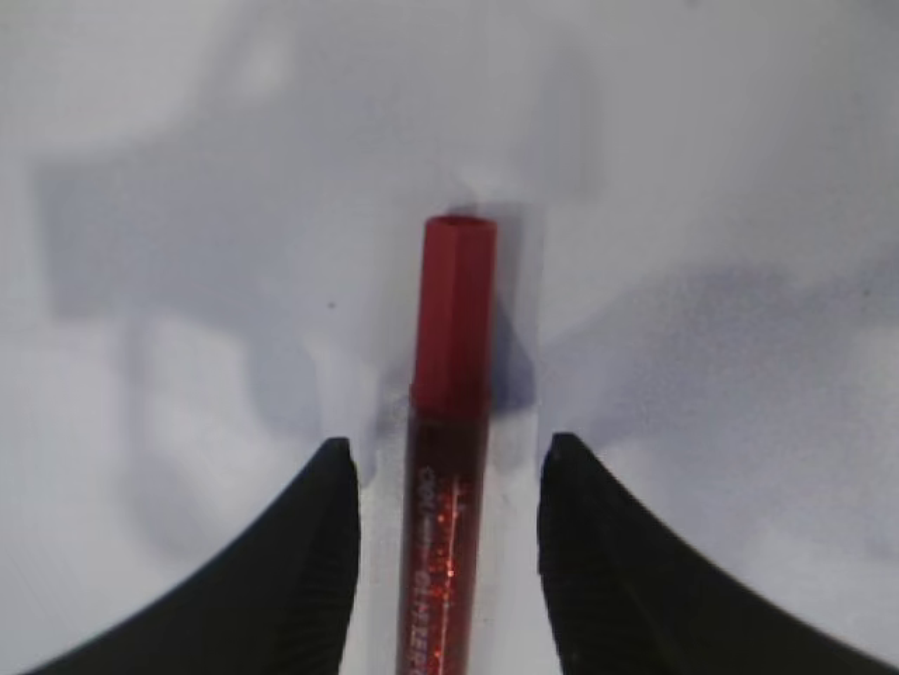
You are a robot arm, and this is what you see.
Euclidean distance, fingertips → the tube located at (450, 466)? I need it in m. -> 0.007 meters
